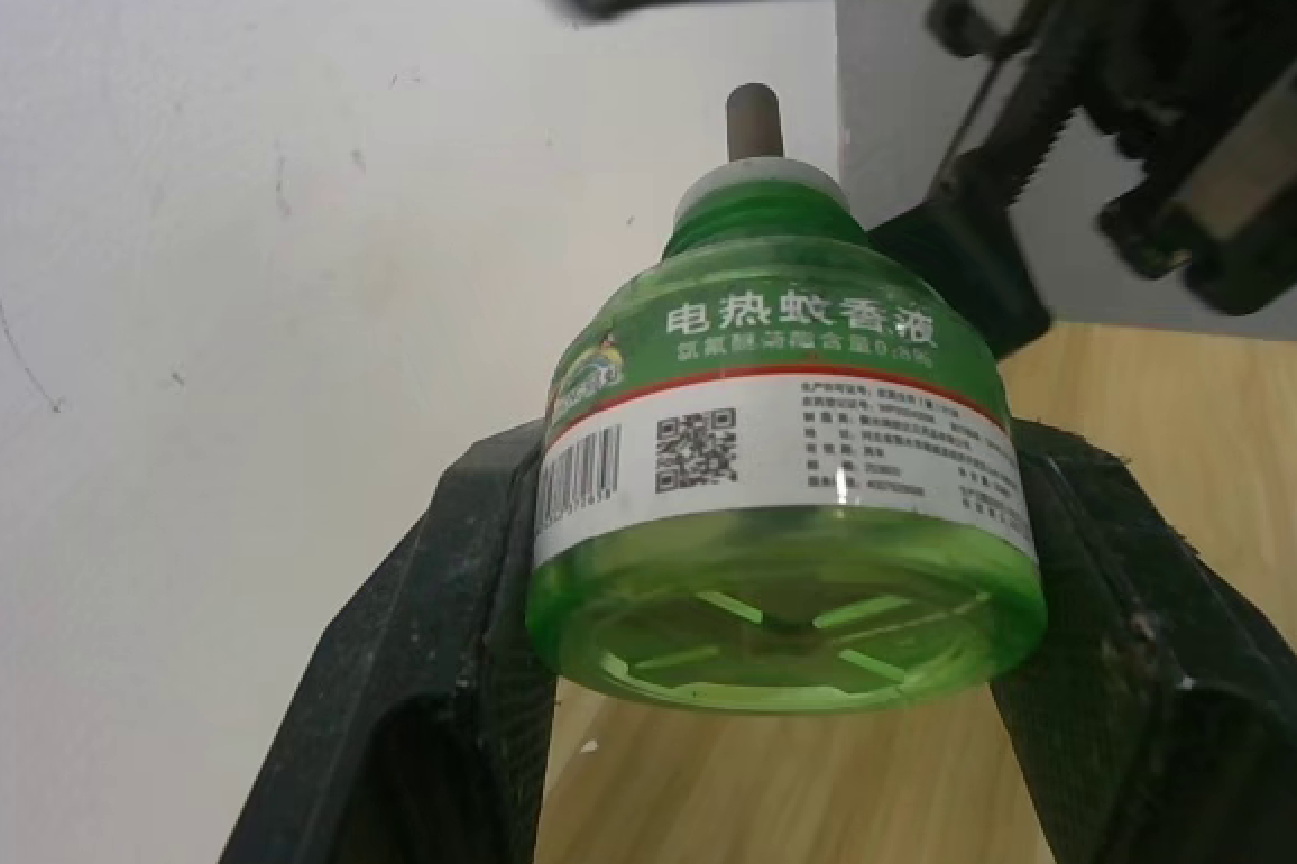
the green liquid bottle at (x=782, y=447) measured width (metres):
0.039
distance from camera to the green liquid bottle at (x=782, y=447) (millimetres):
61
